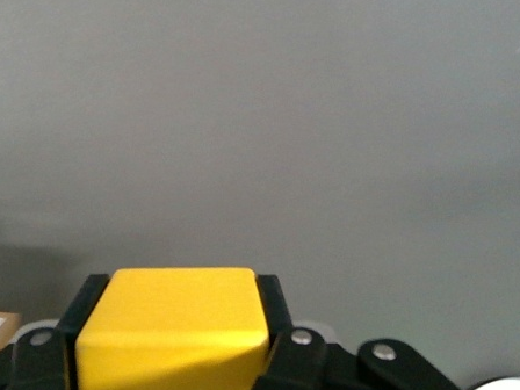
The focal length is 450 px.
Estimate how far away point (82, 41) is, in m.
0.513
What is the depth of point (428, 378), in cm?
9.7
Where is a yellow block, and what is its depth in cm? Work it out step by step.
Location: (172, 344)
Edges: (77, 345), (267, 345)
Size in pixels = 267 - 77 = 190 px
Actual size ~ 4.8 cm
Depth = focal length * actual size / size in pixels = 450 * 4.8 / 190 = 11.4 cm
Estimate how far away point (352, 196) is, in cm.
55.1
